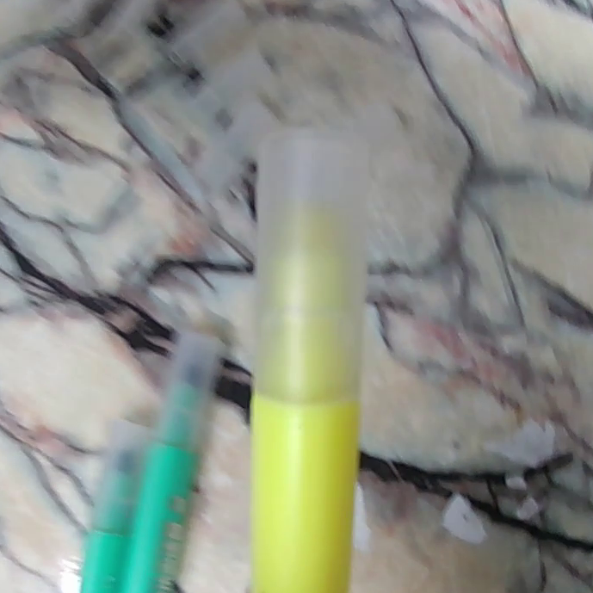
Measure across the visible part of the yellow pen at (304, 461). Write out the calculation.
True span ≈ 1.4 cm
Endpoints: (252, 460), (357, 463)
Span in the image = √((357 − 252)² + (463 − 460)²) = 105 px
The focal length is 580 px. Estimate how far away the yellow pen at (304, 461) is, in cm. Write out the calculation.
Depth = focal length × true span ÷ span in the image = 580 × 1.4 ÷ 105 = 7.7 cm
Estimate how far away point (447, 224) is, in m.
0.182
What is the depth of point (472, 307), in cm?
17.5
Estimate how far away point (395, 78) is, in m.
0.198
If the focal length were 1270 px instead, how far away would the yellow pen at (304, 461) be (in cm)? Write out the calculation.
Depth = focal length × true span ÷ span in the image = 1270 × 1.4 ÷ 105 = 16.9 cm
